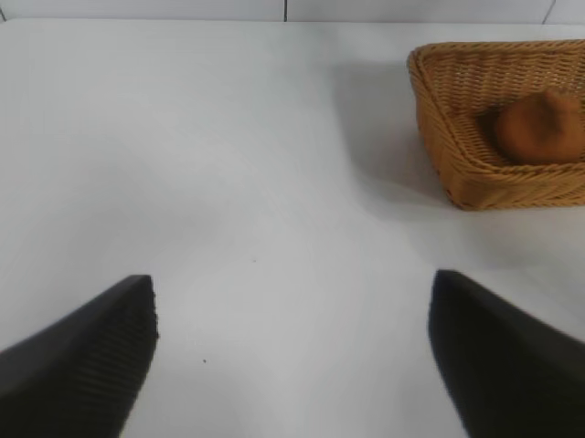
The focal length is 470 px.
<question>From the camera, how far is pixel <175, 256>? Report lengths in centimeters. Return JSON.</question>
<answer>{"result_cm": 40.1}</answer>
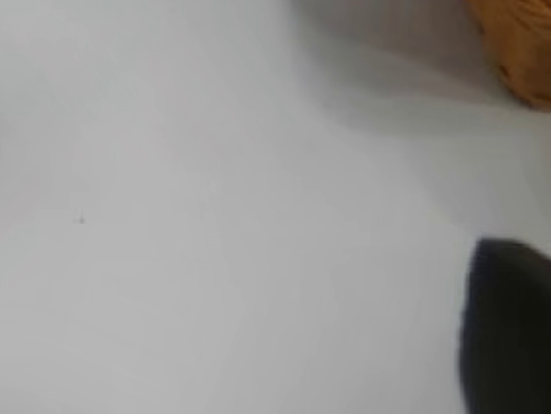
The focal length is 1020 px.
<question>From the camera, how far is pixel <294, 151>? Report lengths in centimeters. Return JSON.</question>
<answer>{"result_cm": 43.2}</answer>
